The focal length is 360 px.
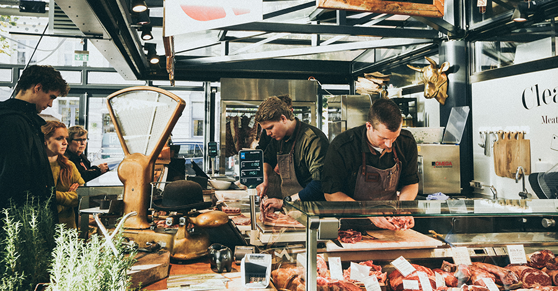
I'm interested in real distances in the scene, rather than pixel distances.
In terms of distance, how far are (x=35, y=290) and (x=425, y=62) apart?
5842mm

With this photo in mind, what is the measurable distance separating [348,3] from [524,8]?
2607 mm

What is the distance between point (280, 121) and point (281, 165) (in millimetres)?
487

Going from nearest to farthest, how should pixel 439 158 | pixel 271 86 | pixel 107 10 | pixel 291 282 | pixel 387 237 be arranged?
1. pixel 291 282
2. pixel 387 237
3. pixel 107 10
4. pixel 439 158
5. pixel 271 86

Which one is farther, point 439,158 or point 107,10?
point 439,158

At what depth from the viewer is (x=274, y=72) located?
296 inches

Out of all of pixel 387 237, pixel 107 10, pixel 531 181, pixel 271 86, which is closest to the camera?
pixel 387 237

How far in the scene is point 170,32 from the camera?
163 centimetres

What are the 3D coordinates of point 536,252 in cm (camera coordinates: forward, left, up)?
(180, -130, -54)

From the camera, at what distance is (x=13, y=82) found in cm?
725

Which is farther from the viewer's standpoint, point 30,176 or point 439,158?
point 439,158

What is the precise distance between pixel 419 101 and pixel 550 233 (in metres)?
4.34

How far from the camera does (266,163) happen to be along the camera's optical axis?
137 inches

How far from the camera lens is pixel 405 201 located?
173cm

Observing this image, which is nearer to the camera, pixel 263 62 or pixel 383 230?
pixel 383 230

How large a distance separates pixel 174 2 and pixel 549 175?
3.57 metres

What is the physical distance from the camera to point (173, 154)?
4469 millimetres

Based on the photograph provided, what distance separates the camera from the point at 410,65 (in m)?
5.66

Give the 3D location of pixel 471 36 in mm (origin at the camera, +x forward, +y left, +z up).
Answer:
(4738, -2566, 1450)

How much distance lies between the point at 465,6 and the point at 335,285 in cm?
471

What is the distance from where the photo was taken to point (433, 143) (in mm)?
4801

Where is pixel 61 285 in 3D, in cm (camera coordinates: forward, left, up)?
(93, 57, -36)

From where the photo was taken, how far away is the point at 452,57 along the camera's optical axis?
4.88m
